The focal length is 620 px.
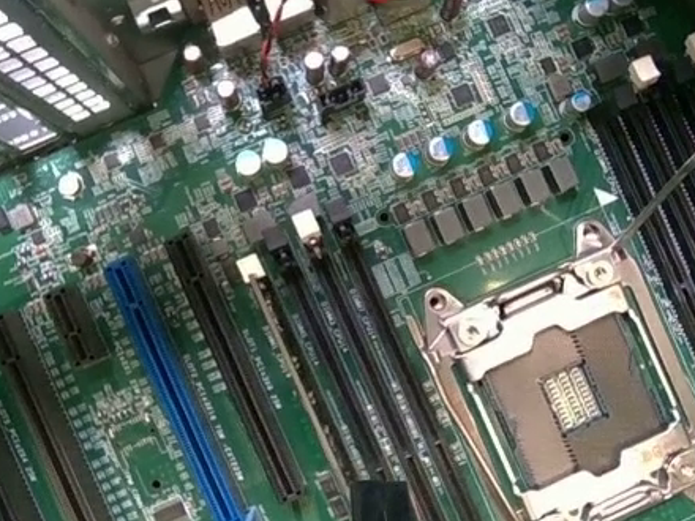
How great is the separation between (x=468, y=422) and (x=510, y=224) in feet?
0.218

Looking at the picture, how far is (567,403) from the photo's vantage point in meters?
0.206

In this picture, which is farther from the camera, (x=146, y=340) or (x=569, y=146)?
(x=569, y=146)

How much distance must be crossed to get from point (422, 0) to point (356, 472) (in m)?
0.155

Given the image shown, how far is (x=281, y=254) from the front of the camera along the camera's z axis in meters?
0.192

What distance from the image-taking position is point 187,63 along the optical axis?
0.194m

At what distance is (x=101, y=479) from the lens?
0.647 ft

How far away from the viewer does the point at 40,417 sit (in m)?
0.188

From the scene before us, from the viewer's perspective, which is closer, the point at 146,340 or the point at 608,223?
the point at 146,340

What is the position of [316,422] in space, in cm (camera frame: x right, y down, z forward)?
(-1.0, 5.2, 19.9)

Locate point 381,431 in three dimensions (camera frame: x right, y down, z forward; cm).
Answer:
(1.1, 5.6, 20.2)

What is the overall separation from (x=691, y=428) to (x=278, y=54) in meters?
0.185

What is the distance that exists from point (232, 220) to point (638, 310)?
0.138 metres

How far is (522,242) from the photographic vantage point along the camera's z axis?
0.679ft

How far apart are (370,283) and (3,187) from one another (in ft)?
0.402

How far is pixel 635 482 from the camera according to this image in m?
0.203

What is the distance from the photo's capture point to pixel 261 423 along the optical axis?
0.638 ft

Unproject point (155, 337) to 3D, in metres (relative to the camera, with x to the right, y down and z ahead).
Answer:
(-0.059, 0.024, 0.189)

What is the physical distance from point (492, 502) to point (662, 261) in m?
0.097

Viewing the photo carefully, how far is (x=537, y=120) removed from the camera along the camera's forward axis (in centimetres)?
20.9
